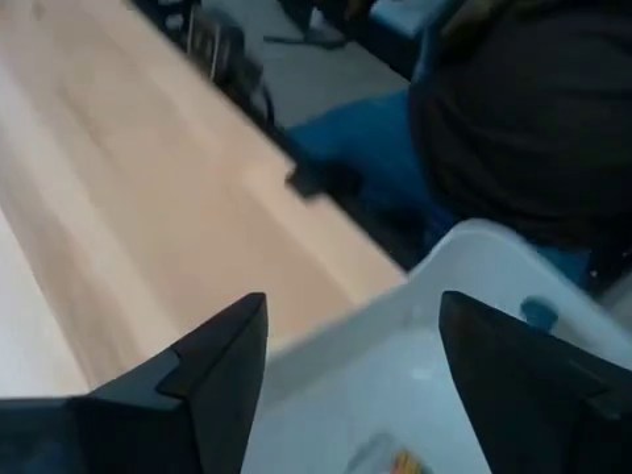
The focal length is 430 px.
distance from camera to point (107, 20)?

roughly 41.1 cm

distance from camera to point (317, 407)?

roughly 21.0 cm

distance from camera to point (128, 92)?

roughly 34.3 cm

distance from camera to point (95, 116)?

roughly 31.6 cm

